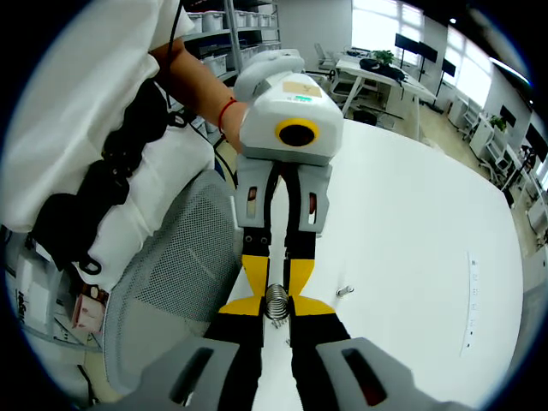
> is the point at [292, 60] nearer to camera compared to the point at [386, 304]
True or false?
true
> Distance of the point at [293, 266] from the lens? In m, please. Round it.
0.14
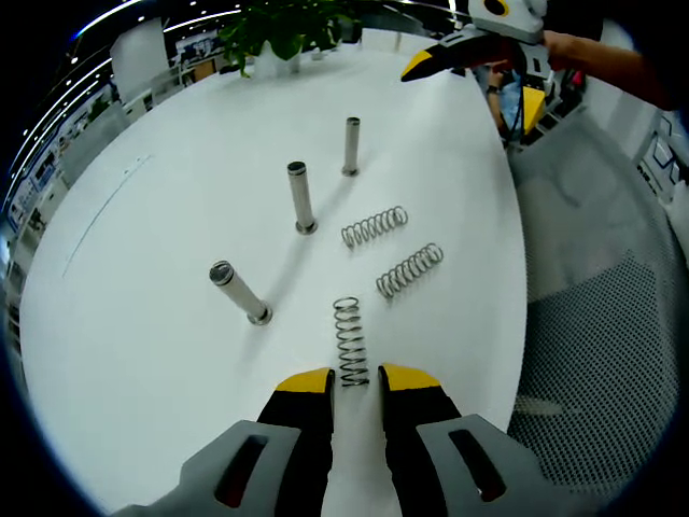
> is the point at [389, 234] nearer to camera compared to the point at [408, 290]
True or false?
false
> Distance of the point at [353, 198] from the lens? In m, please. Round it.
0.20
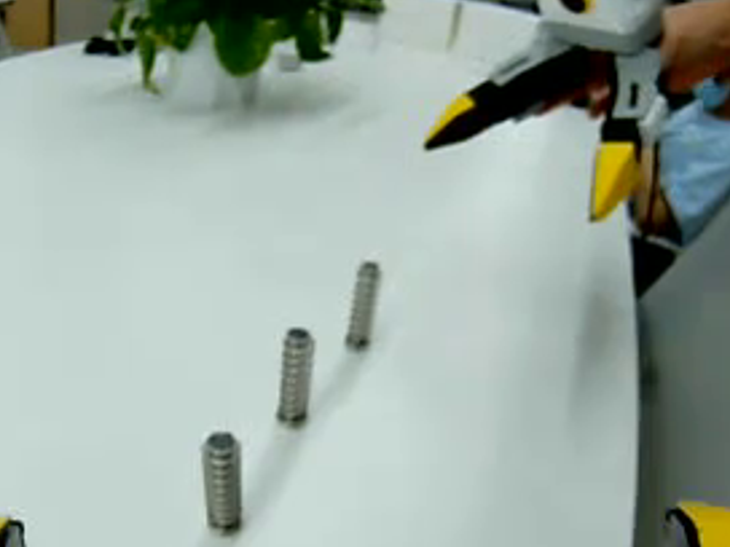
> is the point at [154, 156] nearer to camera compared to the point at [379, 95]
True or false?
true
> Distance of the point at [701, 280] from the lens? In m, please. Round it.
0.40
